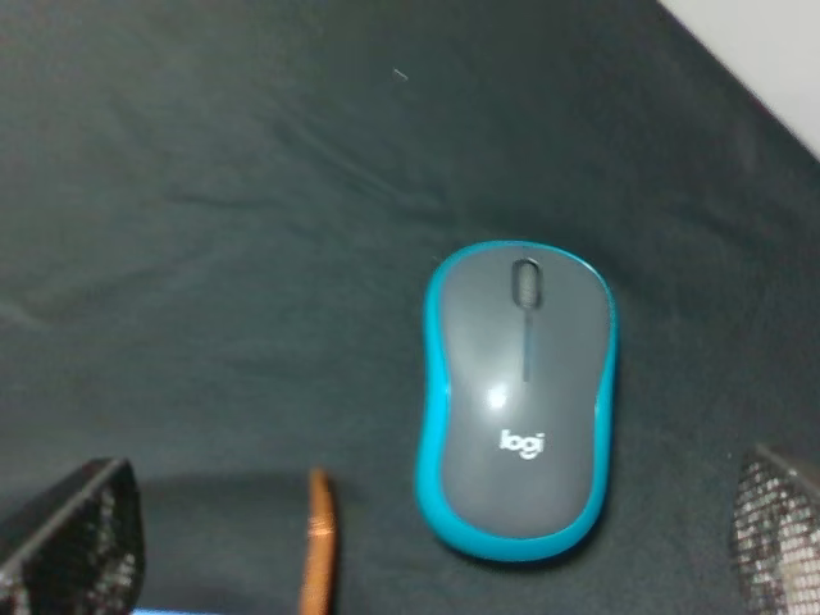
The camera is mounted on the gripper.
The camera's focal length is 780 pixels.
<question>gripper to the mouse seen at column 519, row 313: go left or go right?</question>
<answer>right</answer>
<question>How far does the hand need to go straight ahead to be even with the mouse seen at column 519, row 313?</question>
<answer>10.3cm</answer>
